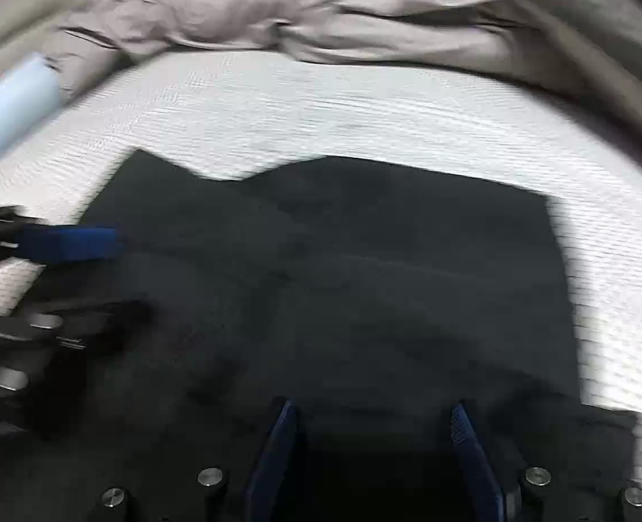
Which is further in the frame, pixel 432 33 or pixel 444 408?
pixel 432 33

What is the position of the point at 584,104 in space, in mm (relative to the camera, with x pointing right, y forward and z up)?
(373, 367, 259)

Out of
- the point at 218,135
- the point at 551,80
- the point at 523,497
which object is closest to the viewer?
the point at 523,497

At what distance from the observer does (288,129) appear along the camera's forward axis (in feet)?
0.933

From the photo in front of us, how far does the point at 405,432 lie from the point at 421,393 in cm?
1.7

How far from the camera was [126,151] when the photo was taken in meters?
0.290

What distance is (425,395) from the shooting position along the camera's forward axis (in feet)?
0.383

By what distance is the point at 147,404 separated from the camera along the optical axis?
126mm

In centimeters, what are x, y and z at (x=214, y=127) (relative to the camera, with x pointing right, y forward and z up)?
(-10.2, 29.8, 12.7)

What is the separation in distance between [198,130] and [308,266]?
0.711ft

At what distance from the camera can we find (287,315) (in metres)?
0.148

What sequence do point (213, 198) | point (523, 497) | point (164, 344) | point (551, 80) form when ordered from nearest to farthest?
point (523, 497)
point (164, 344)
point (213, 198)
point (551, 80)

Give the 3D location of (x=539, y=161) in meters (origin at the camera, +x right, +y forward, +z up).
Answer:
(0.185, 0.251, 0.096)

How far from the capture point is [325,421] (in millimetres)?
114

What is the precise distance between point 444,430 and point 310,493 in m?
0.053

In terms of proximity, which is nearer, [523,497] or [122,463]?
[523,497]

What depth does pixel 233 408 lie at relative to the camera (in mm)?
123

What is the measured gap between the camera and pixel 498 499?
0.055m

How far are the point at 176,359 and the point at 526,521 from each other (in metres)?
0.142

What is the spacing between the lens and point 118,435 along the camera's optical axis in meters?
0.117

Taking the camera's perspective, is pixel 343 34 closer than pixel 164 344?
No

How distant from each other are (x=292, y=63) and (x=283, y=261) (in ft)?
1.249

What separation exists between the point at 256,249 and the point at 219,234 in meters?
0.028
